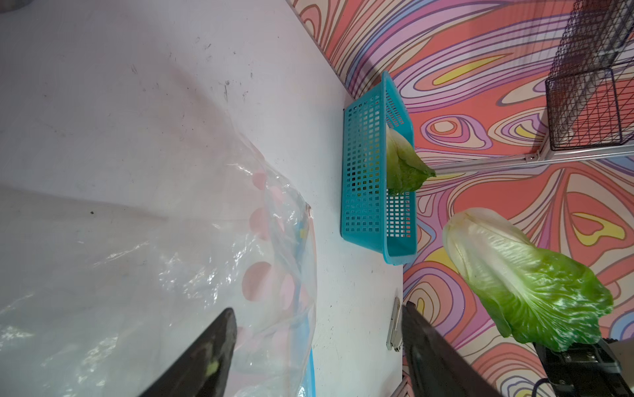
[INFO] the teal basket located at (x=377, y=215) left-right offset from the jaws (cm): right: 10.7
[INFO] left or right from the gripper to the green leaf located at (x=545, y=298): right
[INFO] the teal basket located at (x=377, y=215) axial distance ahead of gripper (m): 0.277
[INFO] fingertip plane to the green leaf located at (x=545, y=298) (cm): 11.9
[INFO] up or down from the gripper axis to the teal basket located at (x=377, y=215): down
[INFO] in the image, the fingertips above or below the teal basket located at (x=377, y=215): below
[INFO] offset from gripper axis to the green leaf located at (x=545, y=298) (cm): right: 26.8 / down: 13.2
